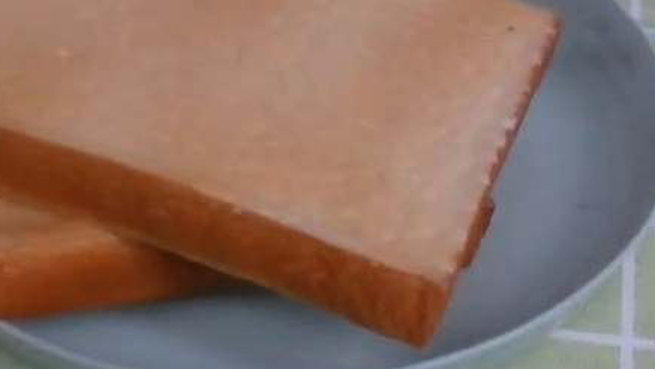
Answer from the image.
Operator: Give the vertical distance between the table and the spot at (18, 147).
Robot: 50 mm
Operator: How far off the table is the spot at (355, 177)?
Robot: 41 mm
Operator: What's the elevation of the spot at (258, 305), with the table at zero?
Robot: 0 mm
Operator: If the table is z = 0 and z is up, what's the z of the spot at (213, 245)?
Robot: 39 mm
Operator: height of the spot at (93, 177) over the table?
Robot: 47 mm
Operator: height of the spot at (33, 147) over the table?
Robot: 51 mm
